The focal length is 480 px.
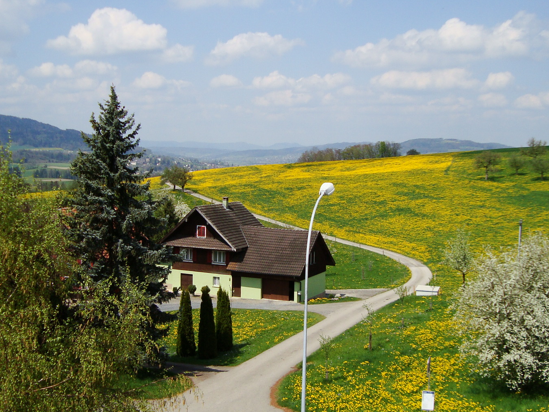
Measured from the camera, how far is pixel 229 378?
2235 cm

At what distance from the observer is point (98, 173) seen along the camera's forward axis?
20.3 metres

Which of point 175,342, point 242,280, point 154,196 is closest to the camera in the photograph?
point 154,196

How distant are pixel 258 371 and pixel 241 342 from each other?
16.1ft

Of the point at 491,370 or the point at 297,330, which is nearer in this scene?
the point at 491,370

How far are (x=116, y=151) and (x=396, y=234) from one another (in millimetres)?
47889

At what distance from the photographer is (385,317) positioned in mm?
29403

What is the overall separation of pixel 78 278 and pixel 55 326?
9.25 metres

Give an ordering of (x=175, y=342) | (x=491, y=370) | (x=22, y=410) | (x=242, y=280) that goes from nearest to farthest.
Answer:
(x=22, y=410) → (x=491, y=370) → (x=175, y=342) → (x=242, y=280)

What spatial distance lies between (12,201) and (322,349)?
16.8m

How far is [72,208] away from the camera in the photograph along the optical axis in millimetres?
20664

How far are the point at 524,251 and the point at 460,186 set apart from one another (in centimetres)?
6273

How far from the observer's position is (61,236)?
36.2ft

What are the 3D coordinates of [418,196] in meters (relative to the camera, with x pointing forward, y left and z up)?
(76.03, -22.35, 1.46)

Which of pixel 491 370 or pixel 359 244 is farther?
pixel 359 244

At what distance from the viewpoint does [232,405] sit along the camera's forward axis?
1938 cm

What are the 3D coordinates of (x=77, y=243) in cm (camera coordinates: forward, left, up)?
(1957, 821, -155)

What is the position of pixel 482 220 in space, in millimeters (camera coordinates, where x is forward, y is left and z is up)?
(62479, -26314, -1855)

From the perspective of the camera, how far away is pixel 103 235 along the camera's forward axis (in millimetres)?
20091

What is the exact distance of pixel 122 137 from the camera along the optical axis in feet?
67.9

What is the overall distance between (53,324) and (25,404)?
285cm

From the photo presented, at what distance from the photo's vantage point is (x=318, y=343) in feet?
87.4

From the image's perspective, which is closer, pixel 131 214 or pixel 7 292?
pixel 7 292
